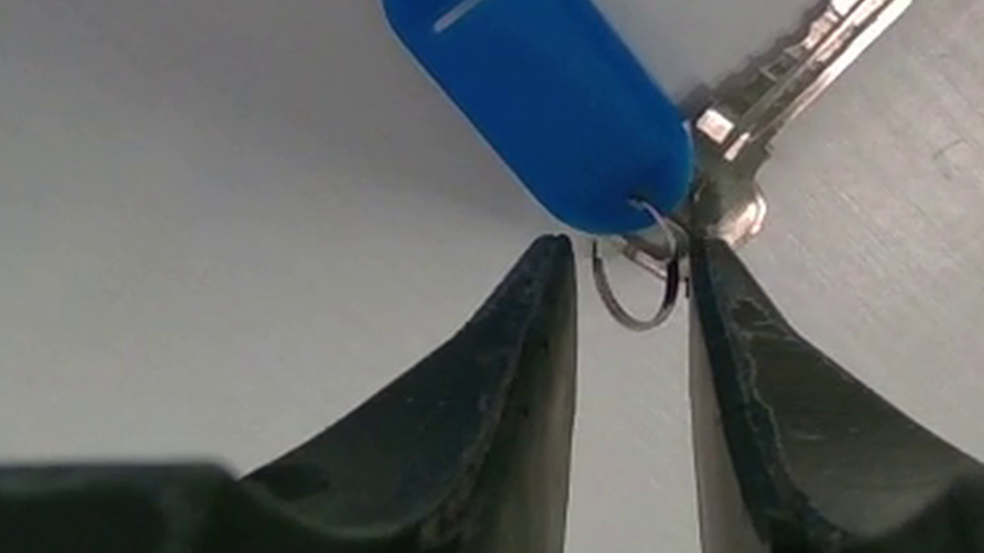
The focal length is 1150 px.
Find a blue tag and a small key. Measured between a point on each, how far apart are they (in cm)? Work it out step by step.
Blue tag: at (498, 25), depth ≈ 14.3 cm
Small key: at (780, 81), depth ≈ 14.7 cm
Offset across the image ≈ 3.6 cm
Depth offset = 14.7 - 14.3 = 0.4 cm
Straight-line distance = √(offset across the image² + depth offset²) = √(3.6² + 0.4²) = 3.6 cm
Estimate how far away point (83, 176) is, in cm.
16.0
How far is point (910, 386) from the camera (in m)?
0.17
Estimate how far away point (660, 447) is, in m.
0.18
